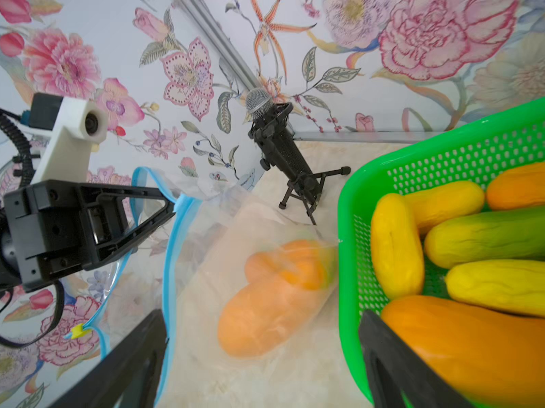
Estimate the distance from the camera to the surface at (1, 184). 0.424 m.
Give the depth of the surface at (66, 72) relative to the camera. 0.439 m.
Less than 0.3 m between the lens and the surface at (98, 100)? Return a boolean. False
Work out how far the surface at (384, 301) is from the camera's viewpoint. 0.283 m.
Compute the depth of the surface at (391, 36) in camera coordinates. 0.338 m.
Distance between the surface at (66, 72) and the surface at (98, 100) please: 0.066 m.
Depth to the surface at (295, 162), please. 0.423 m.
